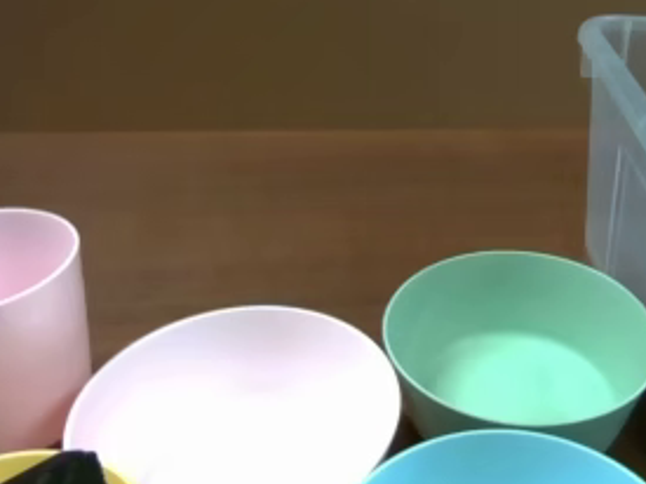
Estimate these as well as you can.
Between pixel (621, 106) and pixel (299, 24), the one lying at greater depth is pixel (299, 24).
The distance from the camera to pixel (405, 57) is 59 cm.
Looking at pixel (459, 386) and pixel (247, 10), the camera sits closer to pixel (459, 386).
The segment joining pixel (247, 10) and pixel (459, 386) has a length of 34 cm.
